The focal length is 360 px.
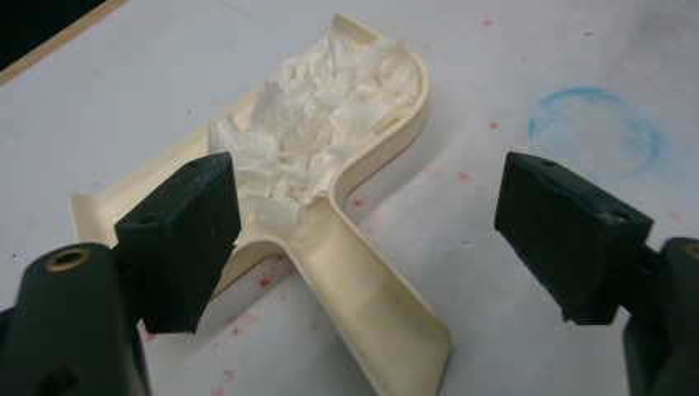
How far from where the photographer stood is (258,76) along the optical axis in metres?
0.221

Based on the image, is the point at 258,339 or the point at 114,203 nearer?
the point at 258,339

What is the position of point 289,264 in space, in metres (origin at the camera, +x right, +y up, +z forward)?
(-0.025, -0.028, 0.149)

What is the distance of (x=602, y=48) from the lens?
0.165 meters

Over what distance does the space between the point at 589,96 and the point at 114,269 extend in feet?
0.591

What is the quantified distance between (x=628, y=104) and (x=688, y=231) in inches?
2.27

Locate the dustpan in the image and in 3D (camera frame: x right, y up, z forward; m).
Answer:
(363, 248), at (0.005, -0.020, 0.141)

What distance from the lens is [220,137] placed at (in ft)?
0.491

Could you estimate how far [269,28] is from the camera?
0.808 ft

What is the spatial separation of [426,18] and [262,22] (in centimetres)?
11.7

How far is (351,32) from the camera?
0.209m

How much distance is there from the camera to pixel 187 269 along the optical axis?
0.074 m

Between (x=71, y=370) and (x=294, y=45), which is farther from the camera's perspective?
(x=294, y=45)

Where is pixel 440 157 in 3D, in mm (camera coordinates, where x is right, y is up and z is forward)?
(40, 18, 157)

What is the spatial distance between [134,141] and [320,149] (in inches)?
5.42

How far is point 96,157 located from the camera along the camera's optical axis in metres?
0.221

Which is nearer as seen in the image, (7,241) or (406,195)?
(406,195)

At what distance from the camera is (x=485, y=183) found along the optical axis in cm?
14.5
